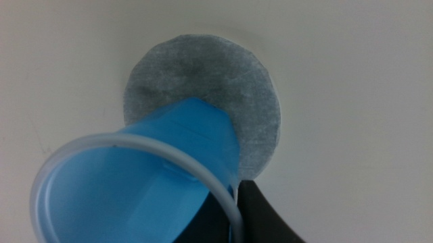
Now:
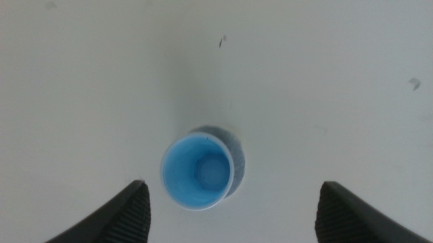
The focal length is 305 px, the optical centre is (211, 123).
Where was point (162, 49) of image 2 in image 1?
out of view
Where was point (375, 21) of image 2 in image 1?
out of view
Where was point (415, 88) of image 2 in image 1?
out of view
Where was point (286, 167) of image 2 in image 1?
[373, 111]
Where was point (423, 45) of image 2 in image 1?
out of view
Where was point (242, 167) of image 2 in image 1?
[269, 116]
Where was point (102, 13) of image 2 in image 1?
out of view
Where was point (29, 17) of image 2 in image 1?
out of view
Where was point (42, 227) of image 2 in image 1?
out of view
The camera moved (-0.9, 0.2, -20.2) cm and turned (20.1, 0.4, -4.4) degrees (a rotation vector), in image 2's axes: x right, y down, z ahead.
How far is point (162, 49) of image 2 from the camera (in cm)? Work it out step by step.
Same point in image 1: out of view, so can't triangulate
Estimated depth ≈ 39.4 cm
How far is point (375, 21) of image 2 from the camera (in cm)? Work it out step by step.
Same point in image 1: out of view, so can't triangulate
Estimated depth ≈ 34.4 cm
